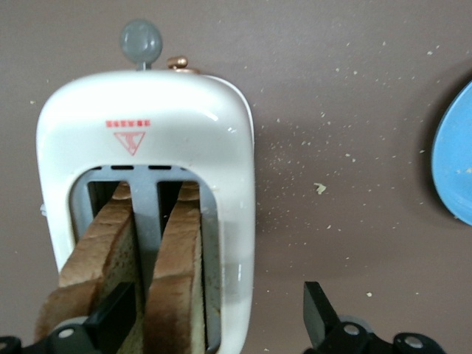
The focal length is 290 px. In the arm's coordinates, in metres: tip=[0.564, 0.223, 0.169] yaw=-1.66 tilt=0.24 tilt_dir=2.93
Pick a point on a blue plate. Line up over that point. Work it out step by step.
Blue plate: at (451, 156)
Spot straight below the gripper: (222, 271)
Offset right in the picture ≈ 0.242 m
Offset up in the picture ≈ 0.032 m
Picture right, in the arm's axes = (cos(yaw), sin(yaw)) = (cos(-1.66), sin(-1.66)) = (-0.089, -0.996)
Picture up, in the arm's axes = (-sin(yaw), cos(yaw)) = (0.996, -0.089)
Move = offset right × picture right + offset up × picture up = 0.242 × (-0.089, -0.996) + 0.032 × (0.996, -0.089) = (0.010, -0.244) m
New position = tip + move = (0.564, 0.223) + (0.010, -0.244) = (0.574, -0.021) m
Length of the move = √(0.010² + (-0.244)²) = 0.244 m
Lined up before moving (within 0.02 m)? 0.244 ≥ 0.02, so no
